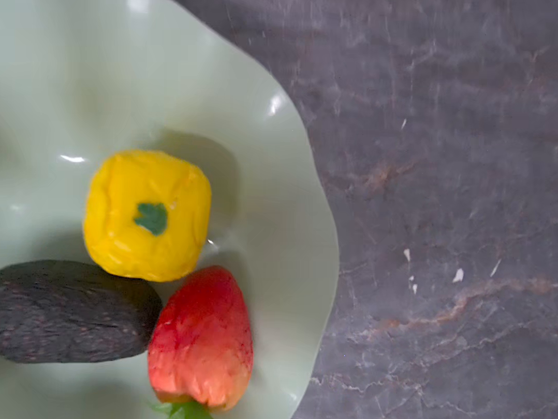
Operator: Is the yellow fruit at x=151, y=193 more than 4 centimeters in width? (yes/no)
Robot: Yes
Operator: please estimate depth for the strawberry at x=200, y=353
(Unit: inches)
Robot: 6.0
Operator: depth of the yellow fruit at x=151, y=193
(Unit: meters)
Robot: 0.148
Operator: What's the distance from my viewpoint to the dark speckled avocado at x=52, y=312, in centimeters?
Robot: 16.0
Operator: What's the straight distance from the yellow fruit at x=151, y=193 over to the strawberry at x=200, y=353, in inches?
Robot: 2.7
